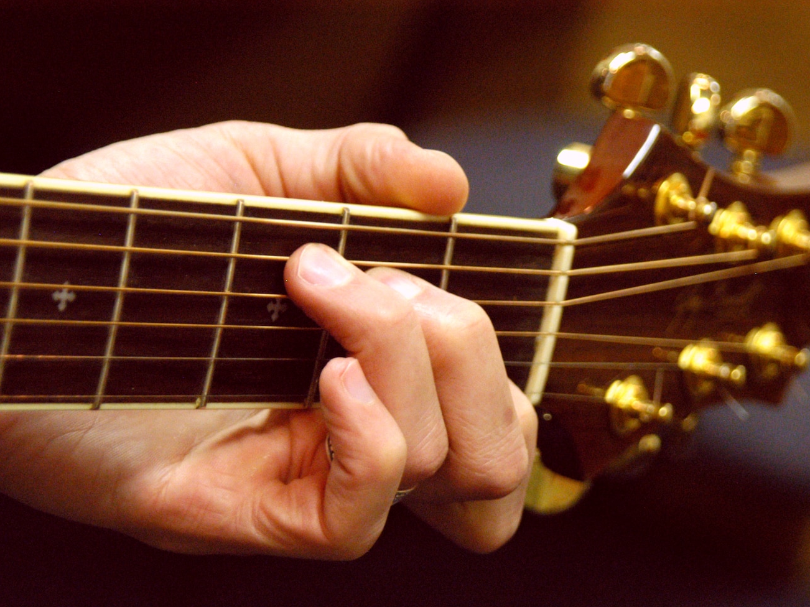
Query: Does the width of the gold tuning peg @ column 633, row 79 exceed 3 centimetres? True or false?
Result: False
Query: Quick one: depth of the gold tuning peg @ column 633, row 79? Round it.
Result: 38 centimetres
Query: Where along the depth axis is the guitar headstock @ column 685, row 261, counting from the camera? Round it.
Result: 39 centimetres
